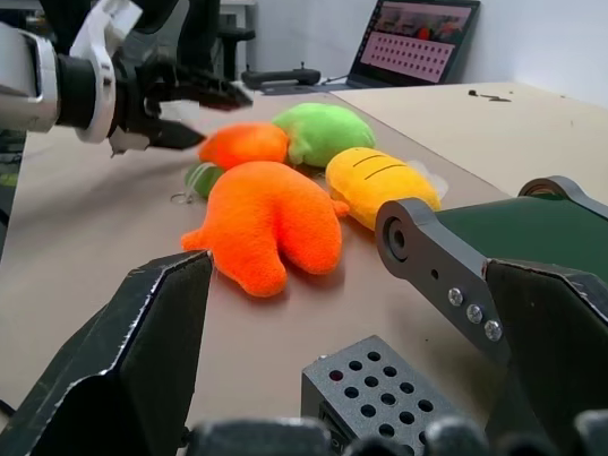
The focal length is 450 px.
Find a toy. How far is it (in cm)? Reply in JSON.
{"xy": [243, 144], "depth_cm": 37.2}
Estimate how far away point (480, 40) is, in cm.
86.3
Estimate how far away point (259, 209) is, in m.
0.28
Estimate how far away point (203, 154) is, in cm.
37.4
